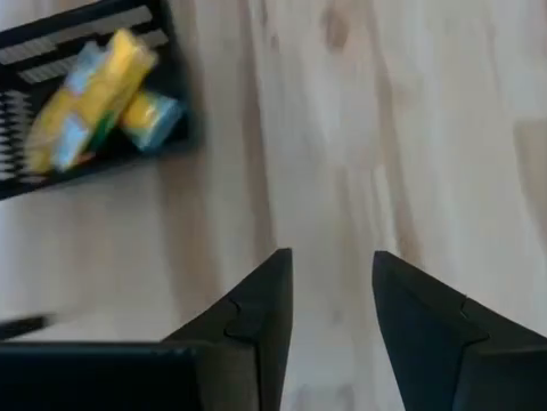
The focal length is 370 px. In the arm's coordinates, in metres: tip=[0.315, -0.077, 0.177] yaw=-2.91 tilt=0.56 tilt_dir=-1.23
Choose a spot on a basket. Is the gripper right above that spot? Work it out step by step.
Basket: at (14, 64)
Spot straight below the gripper: (329, 280)
Error right in the image ≈ -0.228 m
Error up in the image ≈ 0.154 m
Image right, in the arm's axes = (cos(yaw), sin(yaw)) = (cos(-2.91), sin(-2.91)) = (-0.973, -0.230)
Image up, in the arm's axes = (-sin(yaw), cos(yaw)) = (0.230, -0.973)
Move = error right * image right + error up * image up = -0.228 * (-0.973, -0.230) + 0.154 * (0.230, -0.973) = (0.257, -0.097) m
Target = tip + move = (0.315, -0.077) + (0.257, -0.097) = (0.572, -0.174) m
Length of the move = sqrt(0.257^2 + (-0.097)^2) = 0.275 m
Lined up (within 0.02 m)? 0.275 >= 0.02, so no
